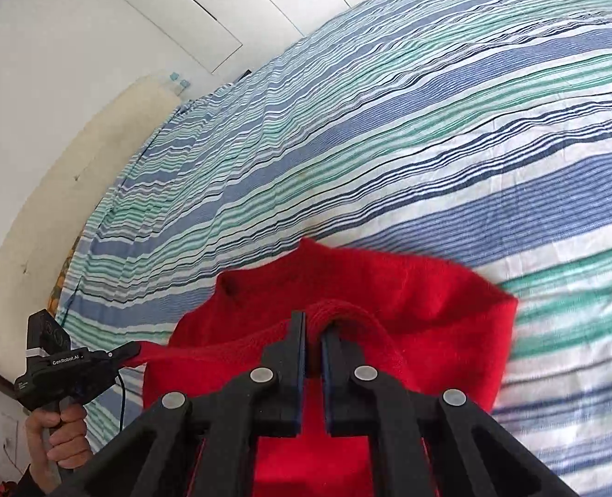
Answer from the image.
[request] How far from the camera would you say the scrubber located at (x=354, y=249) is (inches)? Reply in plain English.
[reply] I can't answer that: there isn't a scrubber in the photo.
[request] Find the distance between the point at (x=377, y=124) and the red garment located at (x=422, y=297). (Unit: inches) Reply in plain English.
[reply] The 3D distance between the point at (x=377, y=124) and the red garment located at (x=422, y=297) comes to 9 inches.
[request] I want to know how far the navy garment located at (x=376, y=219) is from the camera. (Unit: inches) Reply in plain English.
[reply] No navy garment in view, so I can't say.
[request] Locate the sheet and estimate the distance from the camera (inches).
[reply] (x=445, y=136), 9 inches
[request] Do you have the cream padded headboard in sight?
[reply] yes
